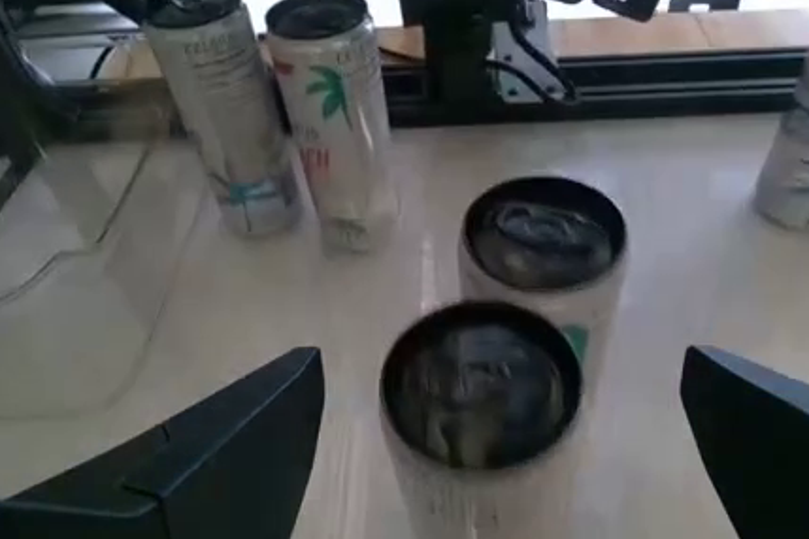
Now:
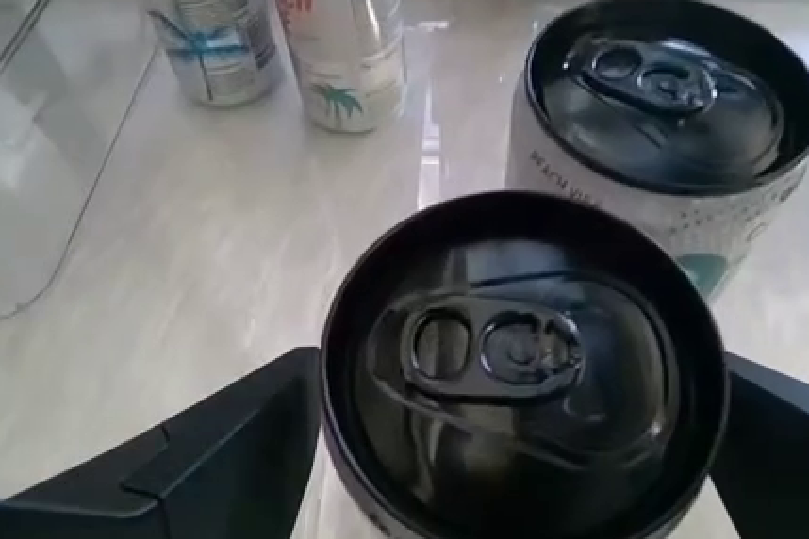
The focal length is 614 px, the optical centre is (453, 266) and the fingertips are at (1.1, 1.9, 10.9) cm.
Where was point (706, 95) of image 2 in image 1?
[564, 235]
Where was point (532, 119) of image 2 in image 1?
[467, 254]
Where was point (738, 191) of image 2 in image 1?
[585, 288]
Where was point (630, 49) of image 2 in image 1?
[524, 210]
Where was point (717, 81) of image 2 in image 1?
[571, 227]
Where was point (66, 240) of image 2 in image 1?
[144, 346]
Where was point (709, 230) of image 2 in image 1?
[574, 311]
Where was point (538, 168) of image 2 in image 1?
[474, 283]
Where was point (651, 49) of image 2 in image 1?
[536, 209]
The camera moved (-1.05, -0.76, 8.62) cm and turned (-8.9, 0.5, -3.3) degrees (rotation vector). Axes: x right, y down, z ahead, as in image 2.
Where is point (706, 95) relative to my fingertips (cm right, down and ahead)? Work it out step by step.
In image 1: (564, 235)
Lens distortion: small
Without the rotation = (564, 235) rotated by (8.9, -0.5, 3.3) degrees = (565, 144)
Disparity in x = 565 - 706 = -141 px
Pixels from centre = 565 - 453 = 112 px
Depth = (focal length * move right - pixels from centre * move ahead) / disparity = (614 * (-1.05) - 112 * 8.62) / (-141) = (-644.7 - 965.44) / (-141) = -1610.14 / (-141) = 11.4 cm
Right of the camera = (x - centre x) * depth / focal length = (706 - 453) * 11.4 / 614 = 4.7 cm
Down from the camera = (y - centre y) * depth / focal length = (95 - 266) * 11.4 / 614 = -3.2 cm
From the fingertips = (right, down, depth) - fingertips = (4.7, -3.2, 11.4) - (1.1, 1.9, 10.9) = (3.6, -5.1, 0.5) cm
Would the fingertips close on that exact spot? no
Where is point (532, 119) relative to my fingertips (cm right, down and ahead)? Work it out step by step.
In image 1: (467, 254)
Lens distortion: small
Without the rotation = (467, 254) rotated by (8.9, -0.5, 3.3) degrees = (465, 158)
Disparity in x = 465 - 532 = -67 px
Pixels from centre = 465 - 453 = 12 px
Depth = (focal length * move right - pixels from centre * move ahead) / disparity = (614 * (-1.05) - 12 * 8.62) / (-67) = (-644.7 - 103.44) / (-67) = -748.14 / (-67) = 11.2 cm
Right of the camera = (x - centre x) * depth / focal length = (532 - 453) * 11.2 / 614 = 1.4 cm
Down from the camera = (y - centre y) * depth / focal length = (119 - 266) * 11.2 / 614 = -2.7 cm
From the fingertips = (right, down, depth) - fingertips = (1.4, -2.7, 11.2) - (1.1, 1.9, 10.9) = (0.3, -4.6, 0.3) cm
Would the fingertips close on that exact spot? no
